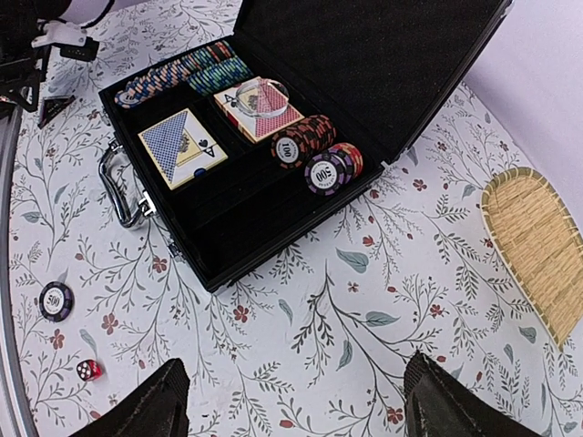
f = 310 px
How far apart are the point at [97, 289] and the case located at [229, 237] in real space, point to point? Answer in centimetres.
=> 14.0
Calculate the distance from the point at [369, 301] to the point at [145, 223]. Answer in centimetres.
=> 22.6
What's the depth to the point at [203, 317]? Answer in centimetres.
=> 24.9
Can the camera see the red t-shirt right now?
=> no
